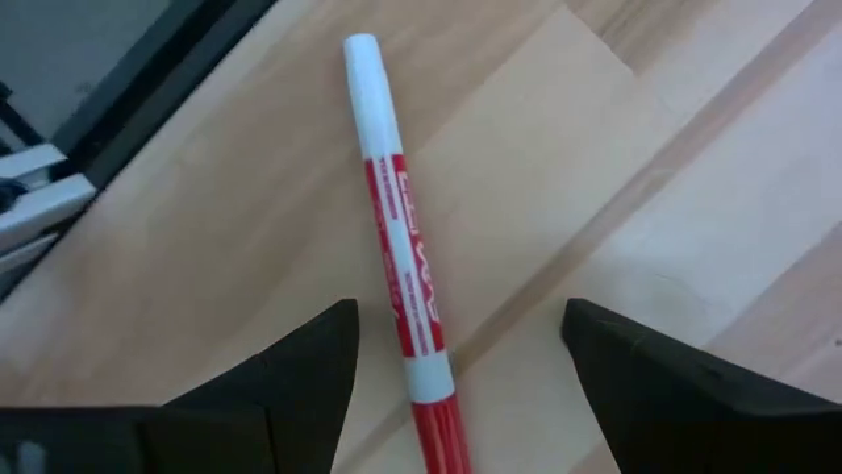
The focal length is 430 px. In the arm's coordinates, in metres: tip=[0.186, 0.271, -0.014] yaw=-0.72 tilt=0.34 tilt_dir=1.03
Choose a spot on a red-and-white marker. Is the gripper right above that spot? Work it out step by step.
Red-and-white marker: pixel (400, 263)
Where the gripper would land: (463, 310)
Gap right in the picture ≈ -0.015 m
Gap up in the picture ≈ 0.014 m
Picture right, in the arm's axes = (cos(yaw), sin(yaw)) = (cos(-0.72), sin(-0.72)) = (0.752, -0.659)
Picture up, in the arm's axes = (-sin(yaw), cos(yaw)) = (0.659, 0.752)
Move = gap right × picture right + gap up × picture up = -0.015 × (0.752, -0.659) + 0.014 × (0.659, 0.752) = (-0.002, 0.020) m
Target = tip + move = (0.186, 0.271) + (-0.002, 0.020) = (0.184, 0.291) m
Distance to move = √((-0.002)² + 0.020²) = 0.02010 m
Lined up (within 0.02 m)? 0.02010 ≥ 0.02, so no
